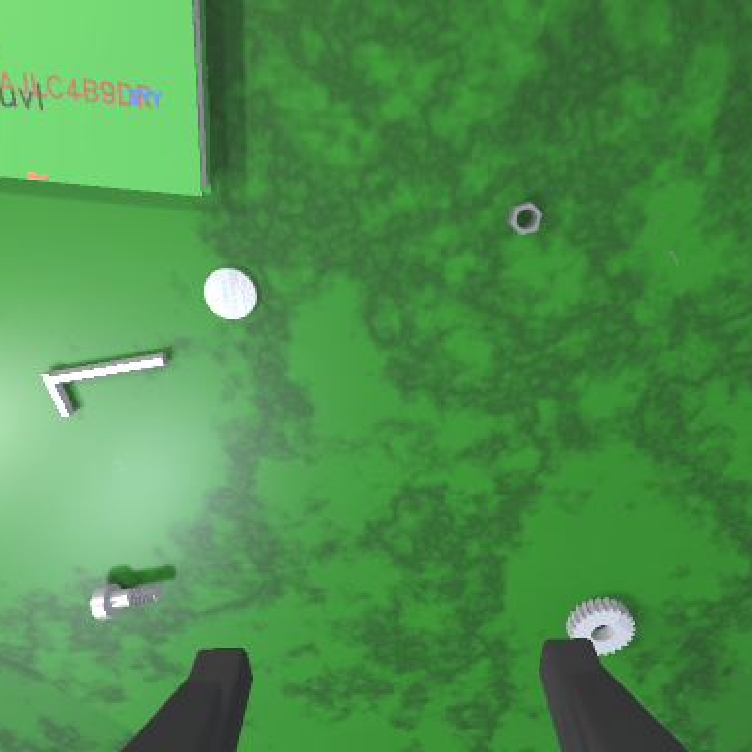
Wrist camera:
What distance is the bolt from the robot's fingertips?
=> 19.3 cm.
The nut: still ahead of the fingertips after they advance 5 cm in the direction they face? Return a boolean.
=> True
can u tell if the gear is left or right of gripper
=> Right.
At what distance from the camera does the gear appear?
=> 25.1 cm.
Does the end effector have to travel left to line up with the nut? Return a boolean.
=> False
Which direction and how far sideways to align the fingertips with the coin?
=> Left by 5.8 cm.
